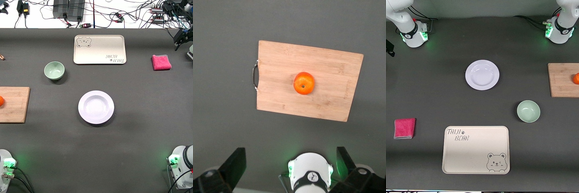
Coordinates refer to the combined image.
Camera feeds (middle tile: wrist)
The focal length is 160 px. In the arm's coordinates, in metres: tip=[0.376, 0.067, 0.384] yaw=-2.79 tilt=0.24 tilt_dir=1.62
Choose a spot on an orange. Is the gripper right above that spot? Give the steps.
Orange: pixel (304, 83)
Spot straight below the gripper: (305, 85)
Error right in the picture ~ -0.004 m
Error up in the picture ~ 0.008 m
Picture right, in the arm's axes = (cos(yaw), sin(yaw)) = (cos(-2.79), sin(-2.79)) = (-0.939, -0.344)
Picture up, in the arm's axes = (-sin(yaw), cos(yaw)) = (0.344, -0.939)
Move = error right * picture right + error up * picture up = -0.004 * (-0.939, -0.344) + 0.008 * (0.344, -0.939) = (0.007, -0.006) m
Target = tip + move = (0.376, 0.067) + (0.007, -0.006) = (0.383, 0.061) m
Length of the move = sqrt(0.007**2 + (-0.006)**2) = 0.009 m
Lined up (within 0.02 m)? 0.009 < 0.02, so yes
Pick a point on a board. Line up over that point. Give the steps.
Board: pixel (332, 69)
Spot straight below the gripper: (305, 85)
Error right in the picture ~ 0.086 m
Error up in the picture ~ 0.042 m
Picture right, in the arm's axes = (cos(yaw), sin(yaw)) = (cos(-2.79), sin(-2.79)) = (-0.939, -0.344)
Picture up, in the arm's axes = (-sin(yaw), cos(yaw)) = (0.344, -0.939)
Move = error right * picture right + error up * picture up = 0.086 * (-0.939, -0.344) + 0.042 * (0.344, -0.939) = (-0.066, -0.069) m
Target = tip + move = (0.376, 0.067) + (-0.066, -0.069) = (0.310, -0.002) m
Length of the move = sqrt((-0.066)**2 + (-0.069)**2) = 0.095 m
Lined up to begin with (within 0.02 m)? 0.095 >= 0.02, so no
